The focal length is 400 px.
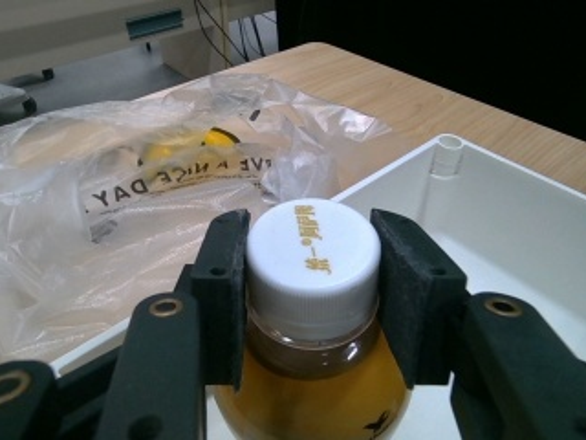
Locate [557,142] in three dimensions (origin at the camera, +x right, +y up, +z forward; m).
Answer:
(0.282, 0.083, 0.440)

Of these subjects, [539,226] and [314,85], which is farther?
[314,85]

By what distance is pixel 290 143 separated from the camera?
35.5 centimetres

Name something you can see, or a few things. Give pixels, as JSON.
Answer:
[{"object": "white cap", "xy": [312, 250]}]

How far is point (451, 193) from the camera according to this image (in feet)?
0.983

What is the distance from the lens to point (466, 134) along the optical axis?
1.467 feet

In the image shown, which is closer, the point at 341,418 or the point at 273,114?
the point at 341,418

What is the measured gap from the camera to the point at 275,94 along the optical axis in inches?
13.08

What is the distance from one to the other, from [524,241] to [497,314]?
242 mm

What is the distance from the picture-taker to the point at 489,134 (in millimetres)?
448

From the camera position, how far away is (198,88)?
32.8cm

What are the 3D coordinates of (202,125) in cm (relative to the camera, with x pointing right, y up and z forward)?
(-7.9, 8.2, 34.0)

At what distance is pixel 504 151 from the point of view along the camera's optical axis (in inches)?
16.72

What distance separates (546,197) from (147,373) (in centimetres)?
27.2

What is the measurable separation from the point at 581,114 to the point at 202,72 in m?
1.407

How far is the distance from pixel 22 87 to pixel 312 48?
174.5 centimetres

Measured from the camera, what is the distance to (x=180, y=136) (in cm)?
33.8
